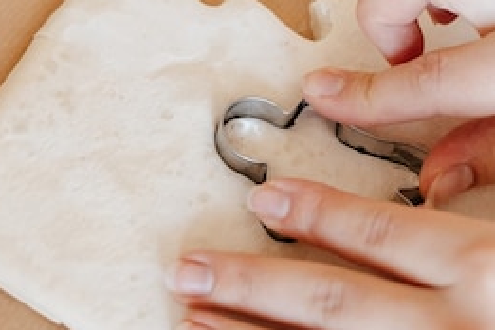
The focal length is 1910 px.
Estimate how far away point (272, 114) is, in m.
0.589
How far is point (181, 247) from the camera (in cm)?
56.3
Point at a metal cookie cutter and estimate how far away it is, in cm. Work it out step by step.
Position in the image: (340, 133)
Endpoints: (217, 129), (421, 165)
Span in pixels = sqrt((421 - 217)**2 + (165 - 129)**2) = 207 px
Real span ~ 6.4 cm
Depth = focal length * real span / span in pixels = 1910 * 6.4 / 207 = 59.1 cm
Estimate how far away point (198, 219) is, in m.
0.568
